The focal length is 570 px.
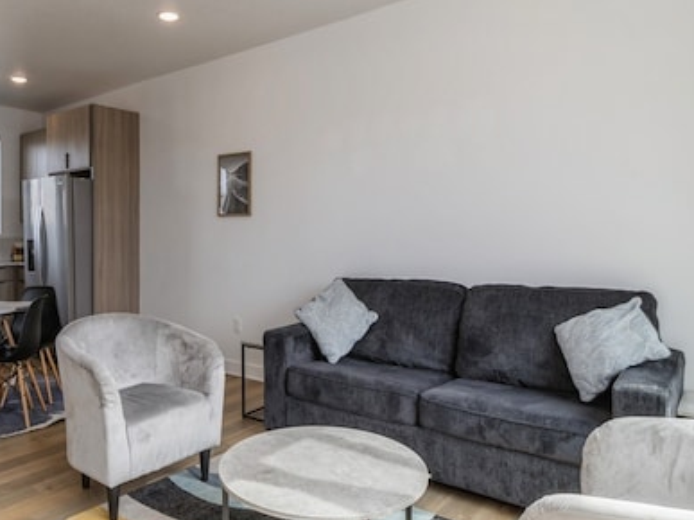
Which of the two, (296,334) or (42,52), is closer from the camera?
(296,334)

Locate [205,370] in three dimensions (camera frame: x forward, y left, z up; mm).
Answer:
(2785, 720, -559)

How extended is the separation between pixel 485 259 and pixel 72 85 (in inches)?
171

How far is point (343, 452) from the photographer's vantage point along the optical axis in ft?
6.86

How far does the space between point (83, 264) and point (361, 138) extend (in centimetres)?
291

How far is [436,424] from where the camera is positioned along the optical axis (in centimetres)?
276

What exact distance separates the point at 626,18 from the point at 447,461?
2.38 metres

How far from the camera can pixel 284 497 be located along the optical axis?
5.62 feet

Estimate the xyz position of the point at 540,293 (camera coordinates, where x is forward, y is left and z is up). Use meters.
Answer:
(3.12, -0.99, -0.18)

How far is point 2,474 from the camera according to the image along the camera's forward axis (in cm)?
269

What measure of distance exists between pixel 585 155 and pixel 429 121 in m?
0.95

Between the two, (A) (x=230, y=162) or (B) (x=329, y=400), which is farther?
(A) (x=230, y=162)

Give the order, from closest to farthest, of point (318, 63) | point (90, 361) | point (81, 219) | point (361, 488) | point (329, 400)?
1. point (361, 488)
2. point (90, 361)
3. point (329, 400)
4. point (318, 63)
5. point (81, 219)

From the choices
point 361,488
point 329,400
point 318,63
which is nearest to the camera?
point 361,488

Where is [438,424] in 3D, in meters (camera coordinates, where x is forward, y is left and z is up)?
(2.76, -0.42, -0.78)

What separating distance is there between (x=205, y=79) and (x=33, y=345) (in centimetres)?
268

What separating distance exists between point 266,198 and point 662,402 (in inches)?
120

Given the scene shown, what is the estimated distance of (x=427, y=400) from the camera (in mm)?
2794

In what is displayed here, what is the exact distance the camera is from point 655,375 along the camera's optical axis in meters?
2.50

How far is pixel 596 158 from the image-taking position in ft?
10.6

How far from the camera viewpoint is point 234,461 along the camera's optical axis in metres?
1.95

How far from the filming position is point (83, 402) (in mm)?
2361
